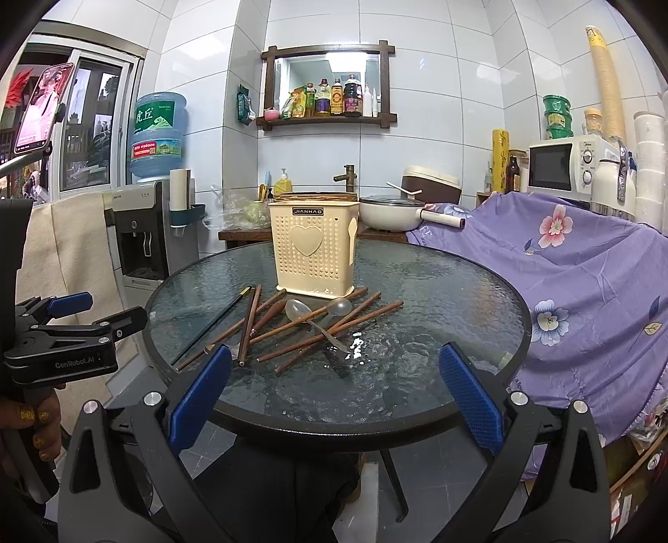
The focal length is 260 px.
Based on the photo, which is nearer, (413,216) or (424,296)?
(424,296)

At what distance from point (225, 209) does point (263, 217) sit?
0.185 m

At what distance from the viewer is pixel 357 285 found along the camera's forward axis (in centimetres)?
49.5

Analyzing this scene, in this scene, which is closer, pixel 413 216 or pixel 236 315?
pixel 236 315

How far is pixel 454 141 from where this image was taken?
1194 mm

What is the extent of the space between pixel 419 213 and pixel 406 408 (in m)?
0.859

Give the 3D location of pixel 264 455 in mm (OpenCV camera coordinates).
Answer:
(-78, 206, 225)

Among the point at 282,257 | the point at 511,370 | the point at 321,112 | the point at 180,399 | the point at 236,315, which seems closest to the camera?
the point at 180,399

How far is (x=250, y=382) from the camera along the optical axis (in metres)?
0.240

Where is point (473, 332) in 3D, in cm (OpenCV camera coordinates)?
(19.9, 8.9, 32.4)

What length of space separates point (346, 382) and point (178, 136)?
1.169 metres

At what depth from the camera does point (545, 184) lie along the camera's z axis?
746 millimetres

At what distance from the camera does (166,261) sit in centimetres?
90.0

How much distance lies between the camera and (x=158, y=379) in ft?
3.278

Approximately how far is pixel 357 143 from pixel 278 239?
108.2 cm

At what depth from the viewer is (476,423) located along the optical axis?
0.225 feet

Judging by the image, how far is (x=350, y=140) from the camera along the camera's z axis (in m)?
1.271

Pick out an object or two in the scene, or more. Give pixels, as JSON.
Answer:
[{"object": "purple flowered cloth", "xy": [585, 276]}]
